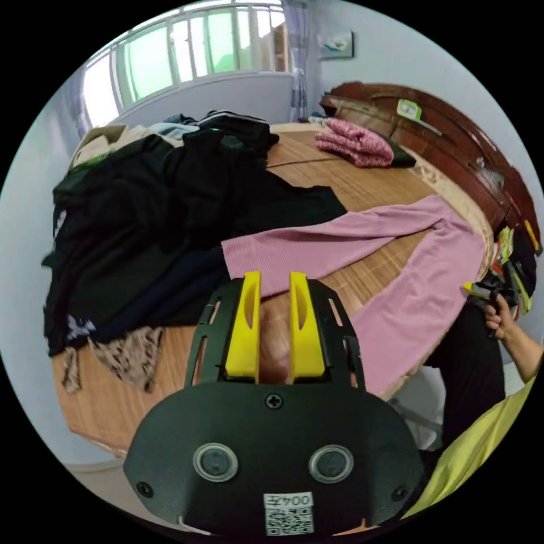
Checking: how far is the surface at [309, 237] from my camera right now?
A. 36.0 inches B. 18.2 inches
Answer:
B. 18.2 inches
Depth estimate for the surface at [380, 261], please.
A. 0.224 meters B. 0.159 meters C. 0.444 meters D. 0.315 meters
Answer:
C. 0.444 meters
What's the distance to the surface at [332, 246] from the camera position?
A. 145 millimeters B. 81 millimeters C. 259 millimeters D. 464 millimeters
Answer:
D. 464 millimeters
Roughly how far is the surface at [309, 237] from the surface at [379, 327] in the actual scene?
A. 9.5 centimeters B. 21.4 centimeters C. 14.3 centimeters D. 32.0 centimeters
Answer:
D. 32.0 centimeters
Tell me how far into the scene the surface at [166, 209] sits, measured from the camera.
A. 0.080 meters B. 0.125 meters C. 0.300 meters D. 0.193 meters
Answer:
C. 0.300 meters
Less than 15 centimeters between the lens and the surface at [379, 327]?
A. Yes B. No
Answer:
B. No
